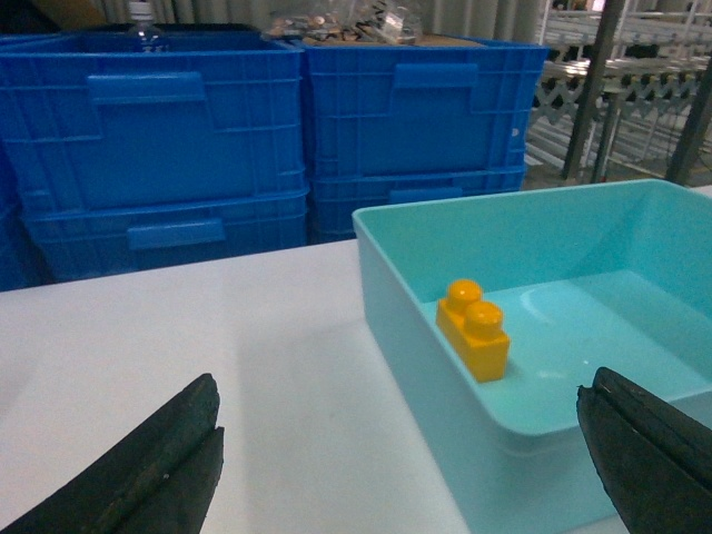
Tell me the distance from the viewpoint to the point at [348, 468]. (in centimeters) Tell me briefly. The range from the camera to the point at [348, 468] is 27.0 centimeters.
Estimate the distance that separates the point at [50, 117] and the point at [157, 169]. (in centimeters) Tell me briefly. Taking depth into account, the point at [50, 117] and the point at [157, 169] are 10.1 centimeters apart.
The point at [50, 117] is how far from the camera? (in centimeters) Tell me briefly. The z-distance from the camera to the point at [50, 117] is 42.6 centimeters.
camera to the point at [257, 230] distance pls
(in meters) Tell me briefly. The z-distance from the camera to the point at [257, 230] is 0.541 meters.
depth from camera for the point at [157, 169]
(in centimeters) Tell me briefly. Relative to the camera, the point at [157, 169] sits at a depth of 47.9 centimeters.
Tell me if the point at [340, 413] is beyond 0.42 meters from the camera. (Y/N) N
